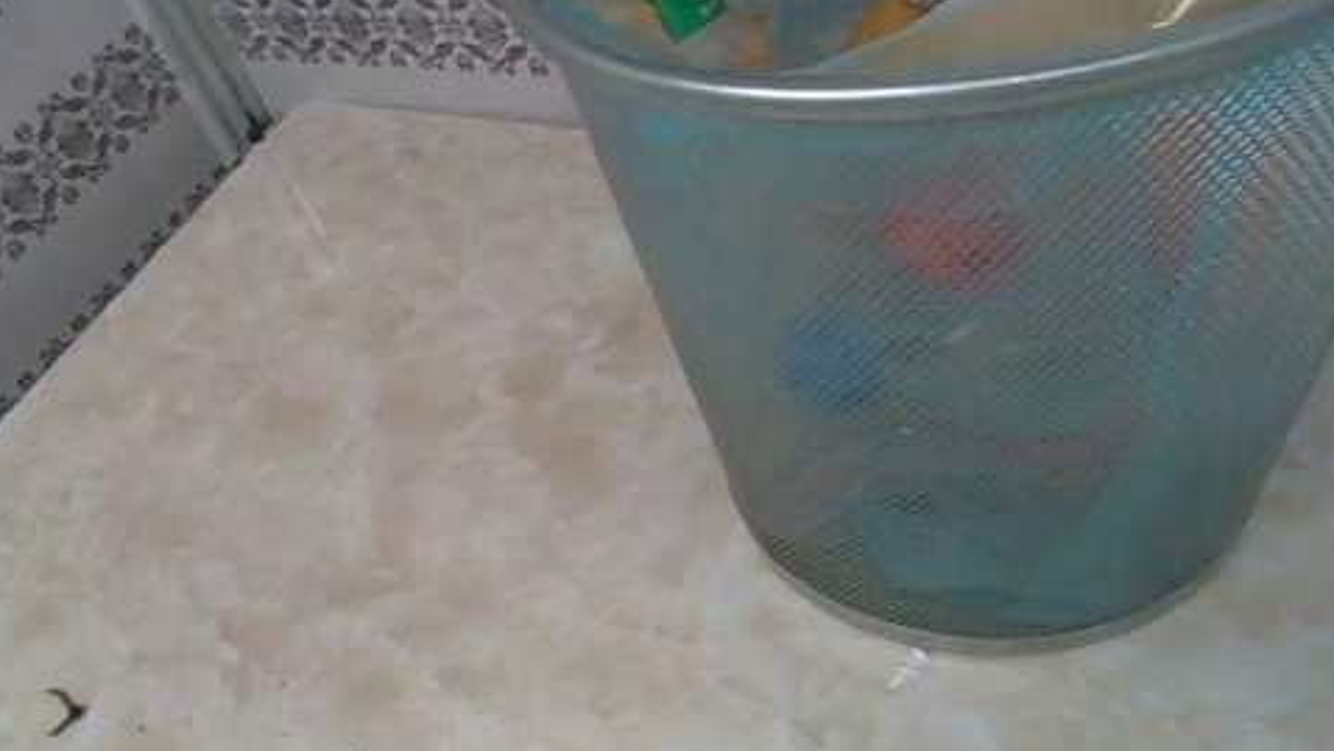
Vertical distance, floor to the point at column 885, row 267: 0.219 meters
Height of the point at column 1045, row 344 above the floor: 0.189 meters
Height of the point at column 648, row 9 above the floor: 0.250 meters
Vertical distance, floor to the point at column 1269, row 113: 0.253 meters
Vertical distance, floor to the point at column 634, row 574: 0.000 meters
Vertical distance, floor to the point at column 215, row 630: 0.000 meters
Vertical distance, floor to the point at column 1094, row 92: 0.274 meters
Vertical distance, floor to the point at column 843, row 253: 0.223 meters
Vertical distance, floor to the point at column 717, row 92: 0.280 meters
